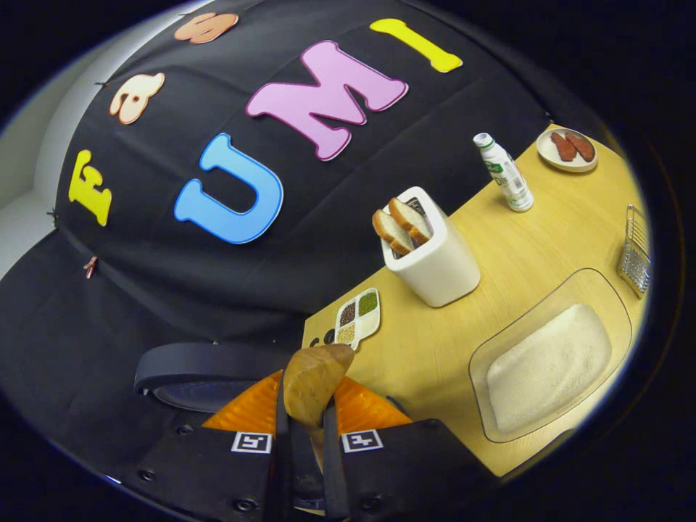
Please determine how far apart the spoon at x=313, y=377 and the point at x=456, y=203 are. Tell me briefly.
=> roughly 0.713 m
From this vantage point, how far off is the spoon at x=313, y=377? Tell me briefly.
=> Looks like 0.095 m.
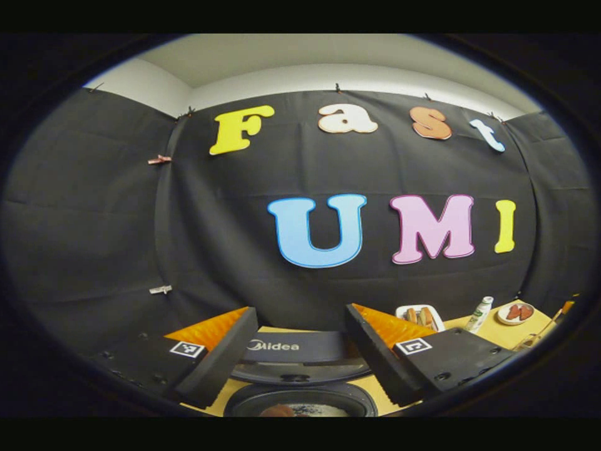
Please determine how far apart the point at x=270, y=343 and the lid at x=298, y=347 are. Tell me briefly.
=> roughly 0.022 m
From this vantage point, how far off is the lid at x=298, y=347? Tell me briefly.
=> Looks like 0.124 m.
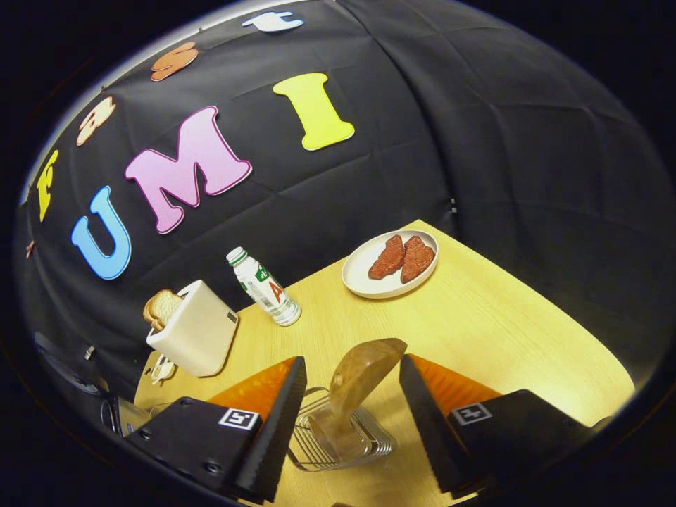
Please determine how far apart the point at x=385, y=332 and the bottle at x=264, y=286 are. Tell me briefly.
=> roughly 0.239 m
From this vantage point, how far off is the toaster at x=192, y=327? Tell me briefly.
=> Looks like 0.383 m.
